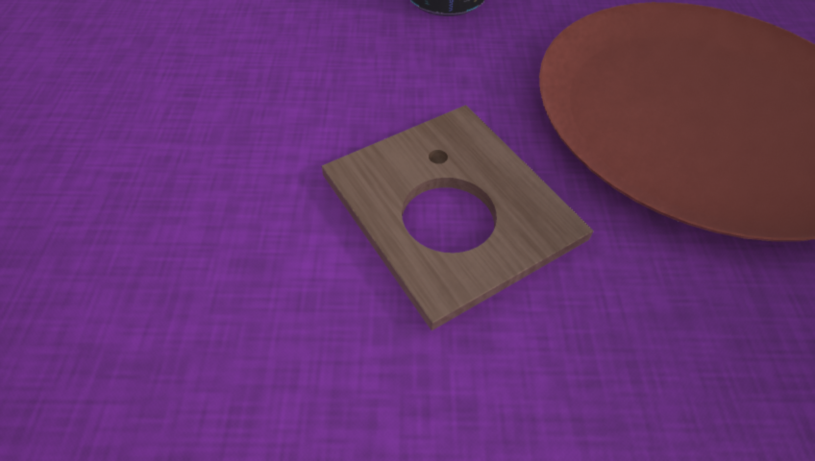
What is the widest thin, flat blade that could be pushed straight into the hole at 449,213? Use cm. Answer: 5 centimetres.
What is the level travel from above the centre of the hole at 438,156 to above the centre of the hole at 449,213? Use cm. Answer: 4 centimetres.
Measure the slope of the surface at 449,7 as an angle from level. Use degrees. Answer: 90°.
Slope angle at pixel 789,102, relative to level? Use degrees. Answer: 0°.
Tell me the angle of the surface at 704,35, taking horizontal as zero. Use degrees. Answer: 22°.
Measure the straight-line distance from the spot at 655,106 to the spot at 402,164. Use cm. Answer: 18 centimetres.
